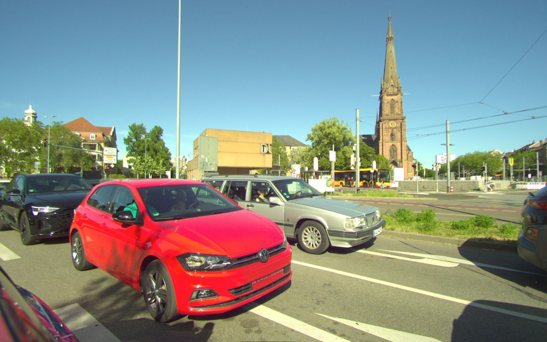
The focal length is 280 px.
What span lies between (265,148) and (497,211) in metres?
29.4

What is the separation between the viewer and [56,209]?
6357mm

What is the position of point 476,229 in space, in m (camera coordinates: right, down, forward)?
(5.19, 1.44, 7.10)

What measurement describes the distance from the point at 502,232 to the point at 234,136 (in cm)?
3278

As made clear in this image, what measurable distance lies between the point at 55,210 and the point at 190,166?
150ft

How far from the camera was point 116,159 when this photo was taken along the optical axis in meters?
43.8

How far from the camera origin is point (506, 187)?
39.7 metres

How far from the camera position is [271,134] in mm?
39455

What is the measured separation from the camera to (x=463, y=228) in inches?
285

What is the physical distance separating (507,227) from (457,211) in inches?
198

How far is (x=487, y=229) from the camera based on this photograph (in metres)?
7.40

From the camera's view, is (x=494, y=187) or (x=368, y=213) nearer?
(x=368, y=213)

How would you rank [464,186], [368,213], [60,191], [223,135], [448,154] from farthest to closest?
[464,186]
[223,135]
[448,154]
[60,191]
[368,213]

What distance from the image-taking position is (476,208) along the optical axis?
13.5 meters

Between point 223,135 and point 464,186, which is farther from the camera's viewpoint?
point 464,186

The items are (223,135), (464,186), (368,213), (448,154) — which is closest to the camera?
(368,213)

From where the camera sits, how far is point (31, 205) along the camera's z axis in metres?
6.19

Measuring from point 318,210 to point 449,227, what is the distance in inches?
192

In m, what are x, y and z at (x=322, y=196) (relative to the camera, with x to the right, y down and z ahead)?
(1.20, 0.57, 6.36)

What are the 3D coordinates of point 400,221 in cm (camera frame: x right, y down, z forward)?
(399, 152, 864)

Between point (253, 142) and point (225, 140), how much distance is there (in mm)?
3848

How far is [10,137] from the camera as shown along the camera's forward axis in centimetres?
7938

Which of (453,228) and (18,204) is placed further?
(453,228)
